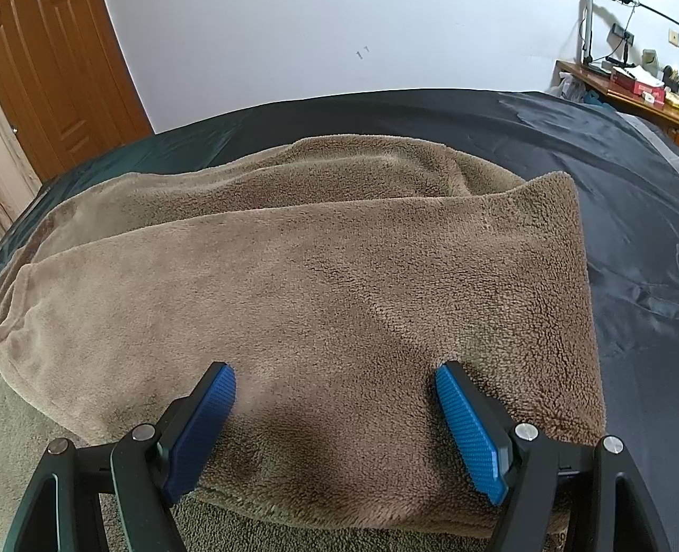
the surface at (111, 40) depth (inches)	43.1
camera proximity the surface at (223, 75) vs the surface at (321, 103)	surface at (321, 103)
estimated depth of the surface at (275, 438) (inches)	4.4
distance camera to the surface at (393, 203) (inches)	6.8
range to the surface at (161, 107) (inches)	58.8
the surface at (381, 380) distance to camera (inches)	4.7
